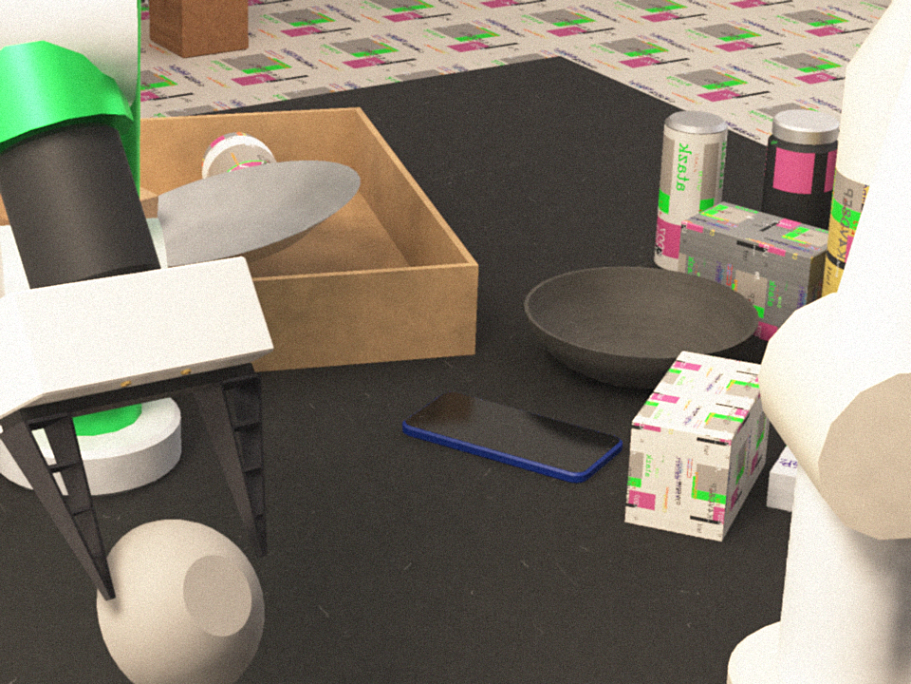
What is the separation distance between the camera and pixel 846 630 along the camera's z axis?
1.232 m

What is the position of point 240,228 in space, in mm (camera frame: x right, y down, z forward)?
(-176, -93, 1841)

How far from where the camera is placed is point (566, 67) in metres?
2.484

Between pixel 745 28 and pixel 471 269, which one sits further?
pixel 745 28

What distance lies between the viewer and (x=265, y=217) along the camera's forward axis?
6.082 feet

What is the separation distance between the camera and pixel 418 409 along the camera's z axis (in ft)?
5.466

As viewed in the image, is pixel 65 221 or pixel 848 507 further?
pixel 848 507

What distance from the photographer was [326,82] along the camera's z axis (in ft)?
14.654

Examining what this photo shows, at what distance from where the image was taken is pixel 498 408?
165.3 centimetres

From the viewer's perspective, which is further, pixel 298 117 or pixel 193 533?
pixel 298 117

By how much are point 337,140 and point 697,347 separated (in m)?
0.474

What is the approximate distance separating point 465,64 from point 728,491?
3.202 m

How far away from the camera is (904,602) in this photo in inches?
48.55

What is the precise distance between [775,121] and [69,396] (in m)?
1.026

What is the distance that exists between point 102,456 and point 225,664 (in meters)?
0.530

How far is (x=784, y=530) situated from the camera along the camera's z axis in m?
1.513

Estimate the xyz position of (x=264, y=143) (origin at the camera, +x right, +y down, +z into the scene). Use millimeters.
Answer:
(-176, -182, 2067)
